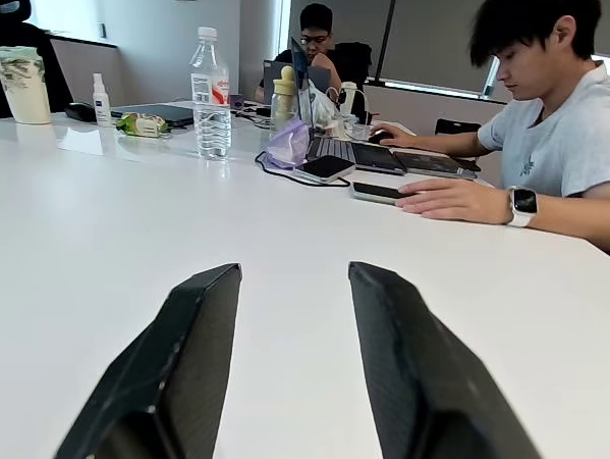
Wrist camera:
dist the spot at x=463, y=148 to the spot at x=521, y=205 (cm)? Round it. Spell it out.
Fifty-nine centimetres.
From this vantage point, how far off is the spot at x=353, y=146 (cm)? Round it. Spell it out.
Eighty-eight centimetres.
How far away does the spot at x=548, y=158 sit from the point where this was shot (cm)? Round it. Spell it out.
Sixty-seven centimetres.
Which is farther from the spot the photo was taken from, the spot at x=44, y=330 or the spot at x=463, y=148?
The spot at x=463, y=148.
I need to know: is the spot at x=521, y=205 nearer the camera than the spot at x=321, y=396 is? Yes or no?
No.
